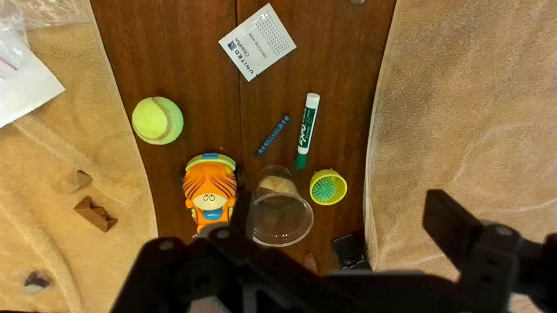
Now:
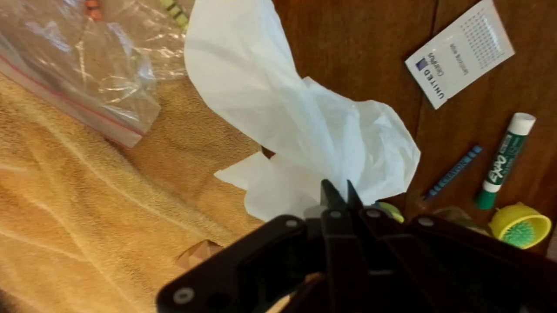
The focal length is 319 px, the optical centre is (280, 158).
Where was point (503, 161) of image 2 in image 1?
[304, 128]
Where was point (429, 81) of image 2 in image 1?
[240, 59]
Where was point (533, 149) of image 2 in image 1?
[330, 124]
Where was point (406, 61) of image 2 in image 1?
[220, 42]
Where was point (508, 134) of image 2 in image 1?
[305, 108]
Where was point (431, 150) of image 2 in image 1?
[253, 115]
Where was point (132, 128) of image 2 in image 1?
[7, 62]
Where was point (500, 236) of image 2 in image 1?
[310, 190]
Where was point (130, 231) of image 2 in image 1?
[13, 155]
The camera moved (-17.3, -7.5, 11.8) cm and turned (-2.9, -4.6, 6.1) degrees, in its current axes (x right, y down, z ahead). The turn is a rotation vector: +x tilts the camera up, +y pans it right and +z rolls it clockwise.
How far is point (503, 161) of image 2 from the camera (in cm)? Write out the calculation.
Match in image 1: (304, 128)
Lens distortion: small
With the camera's turn undone = (304, 128) rotated by (2.9, 4.6, -6.1) degrees = (326, 107)
Disparity in x = 326 - 503 = -177 px
Pixels from centre = 326 - 280 = 46 px
Depth = (focal length × move right - pixels from centre × move ahead) / disparity = (319 × (-17.3) - 46 × 11.8) / (-177) = (-5518.7 - 542.8) / (-177) = -6061.5 / (-177) = 34.2 cm
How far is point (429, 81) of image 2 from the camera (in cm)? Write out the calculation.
Match in image 1: (240, 59)
Lens distortion: small
With the camera's turn undone = (240, 59) rotated by (2.9, 4.6, -6.1) degrees = (254, 45)
Disparity in x = 254 - 429 = -175 px
Pixels from centre = 254 - 280 = -26 px
Depth = (focal length × move right - pixels from centre × move ahead) / disparity = (319 × (-17.3) - (-26) × 11.8) / (-175) = (-5518.7 - (-306.8)) / (-175) = -5211.9 / (-175) = 29.8 cm
